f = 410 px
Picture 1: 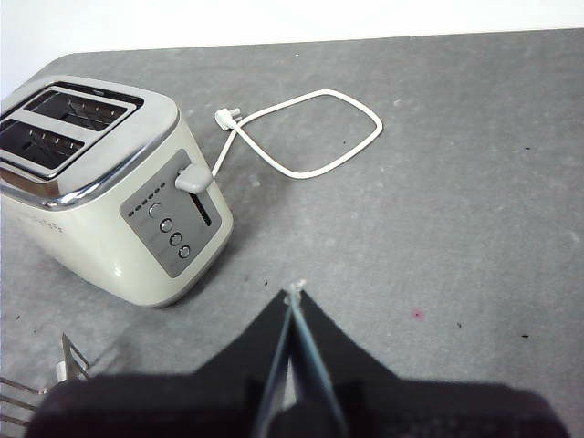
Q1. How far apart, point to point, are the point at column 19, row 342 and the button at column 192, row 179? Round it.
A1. Approx. 12 inches.

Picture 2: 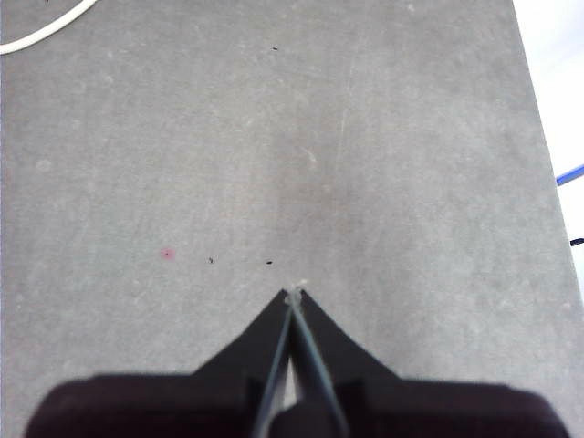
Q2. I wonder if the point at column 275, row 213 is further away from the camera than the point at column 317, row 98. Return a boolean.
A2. False

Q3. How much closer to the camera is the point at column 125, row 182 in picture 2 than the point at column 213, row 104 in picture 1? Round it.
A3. 14 inches.

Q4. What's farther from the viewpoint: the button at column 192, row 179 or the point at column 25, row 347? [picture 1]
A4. The point at column 25, row 347.

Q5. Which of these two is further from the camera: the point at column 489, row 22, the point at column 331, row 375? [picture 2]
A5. The point at column 489, row 22.

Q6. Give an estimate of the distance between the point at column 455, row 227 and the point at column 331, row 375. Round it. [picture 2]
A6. Approx. 16 inches.

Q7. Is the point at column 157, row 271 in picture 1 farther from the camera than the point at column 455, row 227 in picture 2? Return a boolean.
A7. False

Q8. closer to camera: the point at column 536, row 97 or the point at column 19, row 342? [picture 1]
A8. The point at column 19, row 342.

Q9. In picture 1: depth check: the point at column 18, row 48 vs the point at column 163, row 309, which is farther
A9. The point at column 18, row 48.

